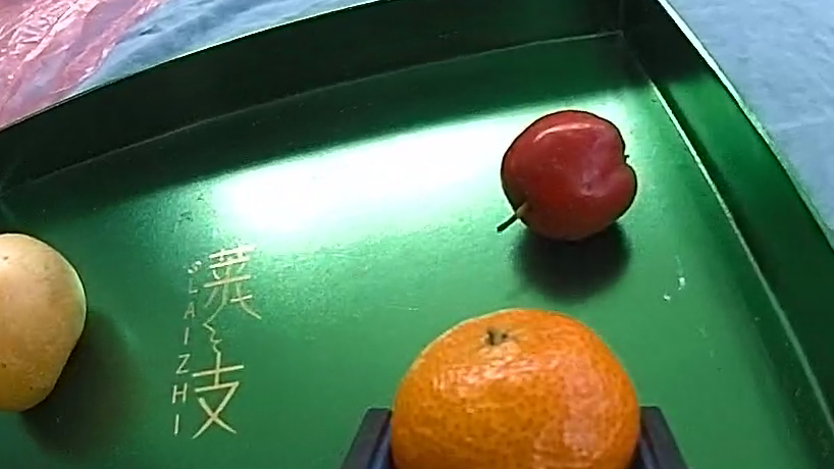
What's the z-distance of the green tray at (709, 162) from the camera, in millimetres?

174 mm

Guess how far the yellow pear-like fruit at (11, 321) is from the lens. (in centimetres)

12.8 cm

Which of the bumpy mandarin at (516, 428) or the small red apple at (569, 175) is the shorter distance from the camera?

The bumpy mandarin

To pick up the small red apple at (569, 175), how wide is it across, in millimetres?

31 mm

